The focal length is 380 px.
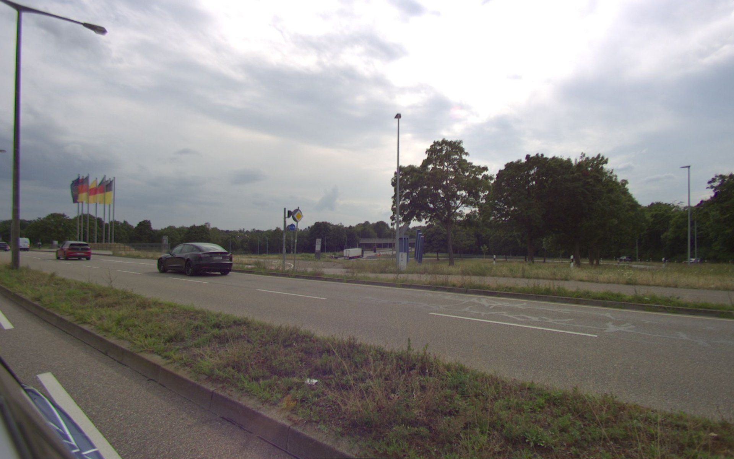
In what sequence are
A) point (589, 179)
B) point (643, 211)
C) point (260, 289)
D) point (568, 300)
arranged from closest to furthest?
point (568, 300)
point (260, 289)
point (589, 179)
point (643, 211)

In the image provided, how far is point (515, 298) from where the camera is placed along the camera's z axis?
10854 millimetres

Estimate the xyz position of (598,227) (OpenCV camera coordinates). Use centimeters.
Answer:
(2820, -10, 4538)

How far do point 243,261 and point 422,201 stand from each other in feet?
58.2

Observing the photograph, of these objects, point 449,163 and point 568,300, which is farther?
point 449,163

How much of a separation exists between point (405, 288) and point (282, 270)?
6.89 m

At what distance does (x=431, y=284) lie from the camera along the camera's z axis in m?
12.8

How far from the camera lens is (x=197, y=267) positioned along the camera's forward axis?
15722 mm

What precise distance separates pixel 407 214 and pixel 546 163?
13.8m

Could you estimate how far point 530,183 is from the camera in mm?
38582

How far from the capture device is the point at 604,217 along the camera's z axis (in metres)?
43.6

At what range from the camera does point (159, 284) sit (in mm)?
13145

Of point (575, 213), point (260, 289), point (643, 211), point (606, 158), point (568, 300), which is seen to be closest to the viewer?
point (568, 300)

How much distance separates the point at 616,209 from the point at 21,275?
48.0 m

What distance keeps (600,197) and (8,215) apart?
4141 centimetres

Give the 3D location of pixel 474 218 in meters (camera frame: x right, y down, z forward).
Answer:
(10.43, -0.89, 35.07)

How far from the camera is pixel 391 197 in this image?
36.6 meters

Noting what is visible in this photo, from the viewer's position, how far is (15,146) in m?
14.1

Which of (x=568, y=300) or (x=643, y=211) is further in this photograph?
(x=643, y=211)

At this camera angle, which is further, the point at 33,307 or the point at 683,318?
the point at 683,318

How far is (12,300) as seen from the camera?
883 centimetres

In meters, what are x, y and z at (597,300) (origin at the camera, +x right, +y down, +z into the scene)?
(5.99, 1.79, 9.68)

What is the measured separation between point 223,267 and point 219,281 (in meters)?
0.96
